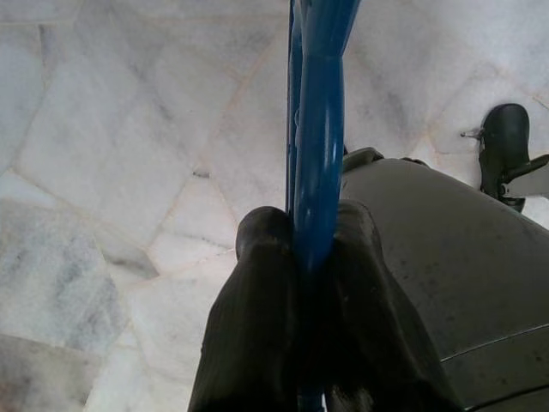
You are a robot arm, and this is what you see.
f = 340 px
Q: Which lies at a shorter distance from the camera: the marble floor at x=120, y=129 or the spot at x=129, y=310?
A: The marble floor at x=120, y=129
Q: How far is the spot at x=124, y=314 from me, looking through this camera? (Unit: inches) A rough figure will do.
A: 29in
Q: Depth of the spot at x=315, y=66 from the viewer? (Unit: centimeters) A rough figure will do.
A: 6cm
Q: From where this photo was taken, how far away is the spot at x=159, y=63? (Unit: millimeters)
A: 602mm
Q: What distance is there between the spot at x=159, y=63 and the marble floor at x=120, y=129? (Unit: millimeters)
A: 142mm
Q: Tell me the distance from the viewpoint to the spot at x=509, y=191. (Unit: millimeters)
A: 573mm
